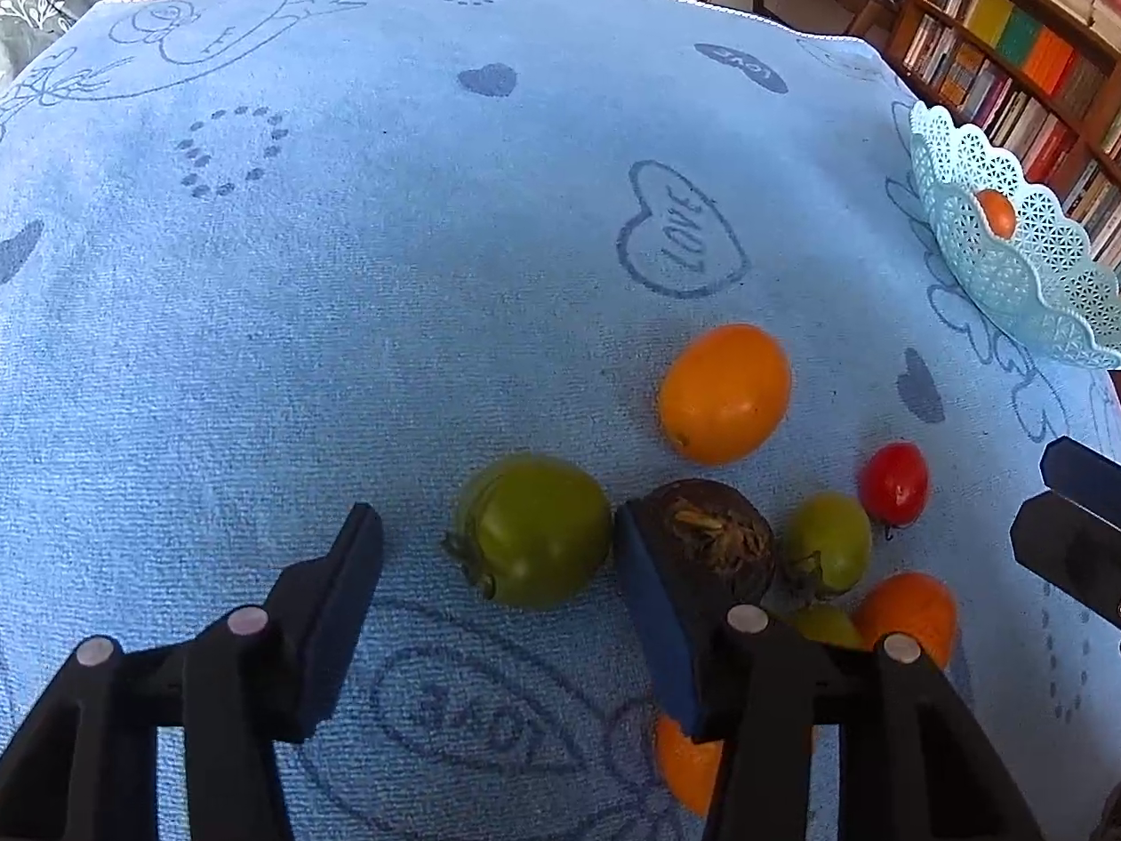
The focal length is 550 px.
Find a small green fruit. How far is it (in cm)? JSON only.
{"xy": [828, 543], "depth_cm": 11.9}
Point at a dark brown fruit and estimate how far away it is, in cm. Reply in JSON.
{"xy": [717, 534], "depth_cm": 11.6}
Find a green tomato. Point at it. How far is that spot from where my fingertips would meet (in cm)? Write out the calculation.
Where the fingertips would meet: at (496, 517), depth ≈ 13.1 cm
Green tomato: at (535, 530), depth ≈ 10.8 cm
Forward = object depth - fingertip depth = 10.8 - 13.1 = -2.3 cm
Right of the fingertips ≈ 0.8 cm
Down from the fingertips ≈ -0.3 cm
Straight-line distance = √(forward² + right² + down²) = √((-2.3)² + 0.8² + (-0.3)²) = 2.5 cm
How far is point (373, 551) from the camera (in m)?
0.110
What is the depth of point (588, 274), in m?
0.184
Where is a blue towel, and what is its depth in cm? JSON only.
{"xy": [237, 339], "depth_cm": 14.8}
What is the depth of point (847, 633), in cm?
10.5
